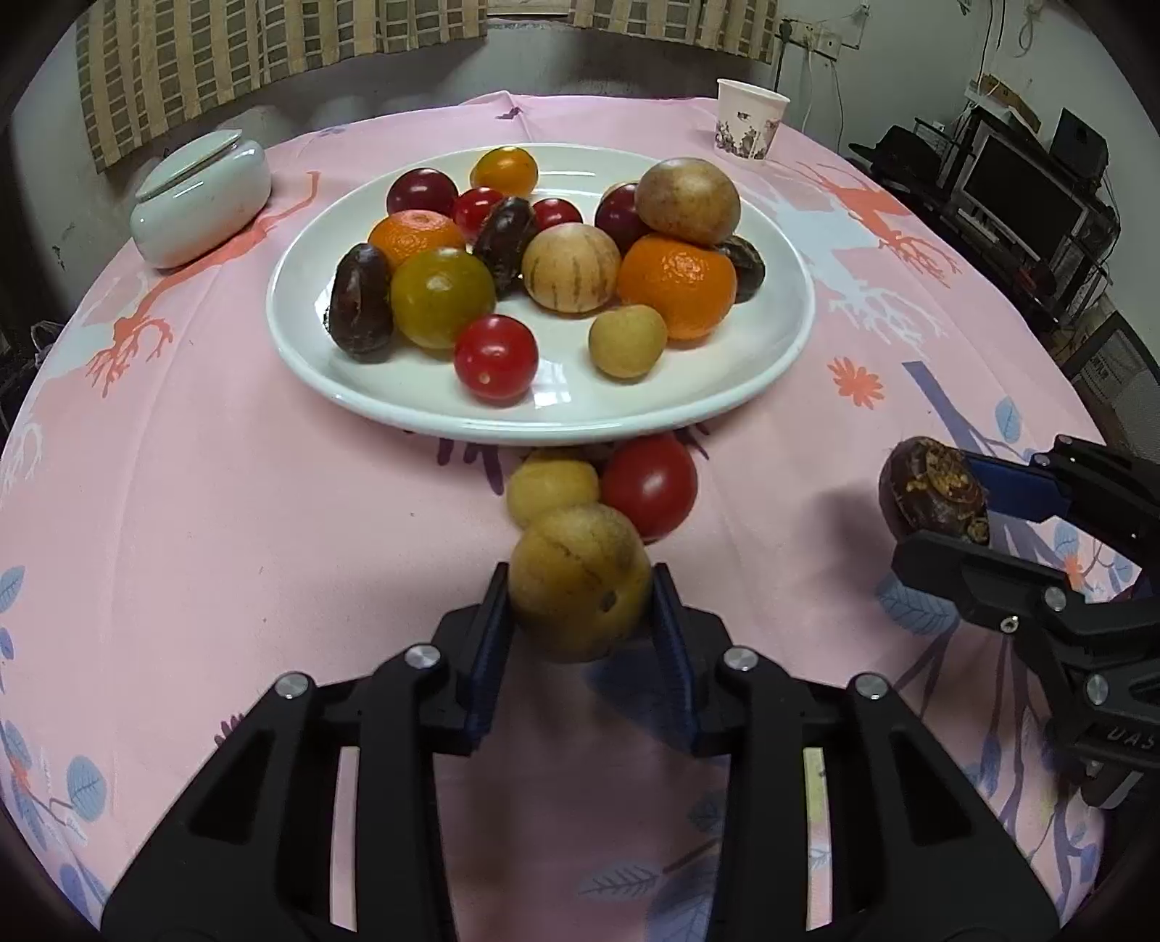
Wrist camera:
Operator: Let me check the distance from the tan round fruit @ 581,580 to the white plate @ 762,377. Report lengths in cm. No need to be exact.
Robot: 8 centimetres
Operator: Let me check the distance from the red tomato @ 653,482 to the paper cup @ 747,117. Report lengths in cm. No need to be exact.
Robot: 39 centimetres
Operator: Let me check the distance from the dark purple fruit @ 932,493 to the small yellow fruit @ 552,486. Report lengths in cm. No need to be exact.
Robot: 11 centimetres
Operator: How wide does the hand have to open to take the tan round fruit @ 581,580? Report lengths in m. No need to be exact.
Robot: 0.03 metres
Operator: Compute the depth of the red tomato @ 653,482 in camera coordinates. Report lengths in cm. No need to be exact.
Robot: 12 centimetres
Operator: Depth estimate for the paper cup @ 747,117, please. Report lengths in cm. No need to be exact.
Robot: 30 centimetres
